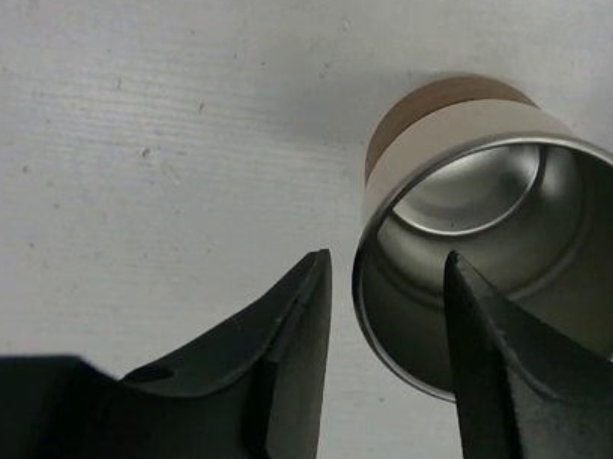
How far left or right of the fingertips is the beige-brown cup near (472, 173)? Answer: Right 0.032 meters
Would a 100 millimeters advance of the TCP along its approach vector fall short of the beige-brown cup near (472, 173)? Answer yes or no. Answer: No
